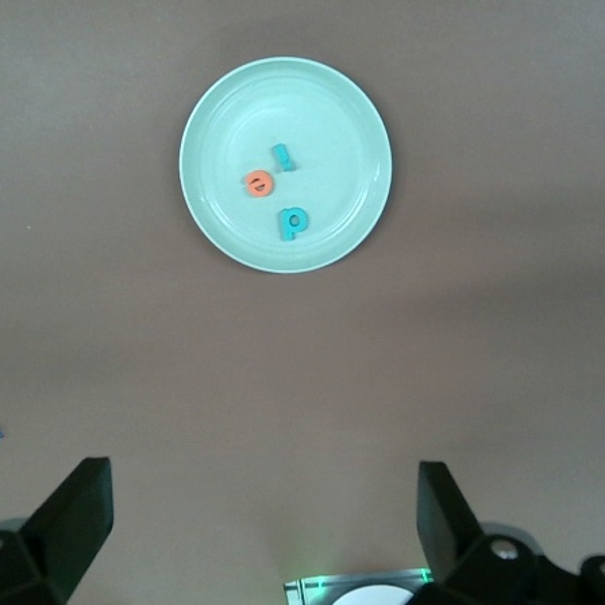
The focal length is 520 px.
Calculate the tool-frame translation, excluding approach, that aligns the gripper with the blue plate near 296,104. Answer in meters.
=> Right 0.006 meters, then up 0.188 meters.
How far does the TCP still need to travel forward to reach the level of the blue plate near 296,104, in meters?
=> 0.351 meters.
